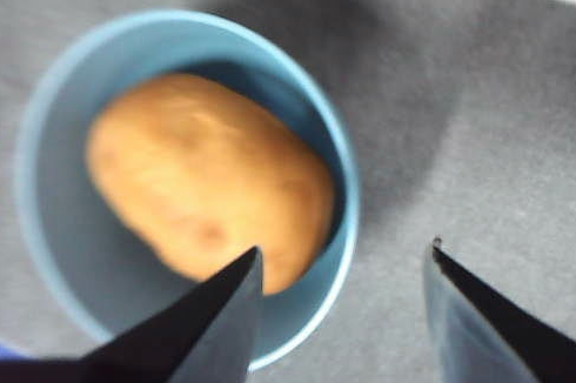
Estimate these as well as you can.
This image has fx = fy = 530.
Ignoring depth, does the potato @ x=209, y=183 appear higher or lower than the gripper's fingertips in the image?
higher
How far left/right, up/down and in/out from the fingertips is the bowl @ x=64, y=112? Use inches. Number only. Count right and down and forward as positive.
[-3.9, -0.8, 2.5]
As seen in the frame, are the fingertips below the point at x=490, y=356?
no
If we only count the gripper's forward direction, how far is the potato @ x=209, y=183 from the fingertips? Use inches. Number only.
1.5
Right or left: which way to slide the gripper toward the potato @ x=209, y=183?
left
